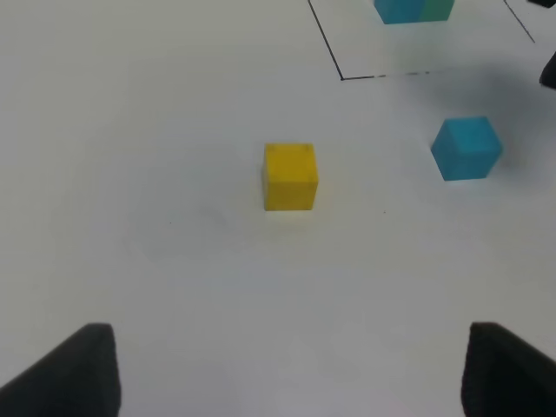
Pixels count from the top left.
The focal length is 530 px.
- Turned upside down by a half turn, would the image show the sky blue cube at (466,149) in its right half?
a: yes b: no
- b
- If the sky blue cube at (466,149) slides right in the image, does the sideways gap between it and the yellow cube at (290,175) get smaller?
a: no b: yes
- a
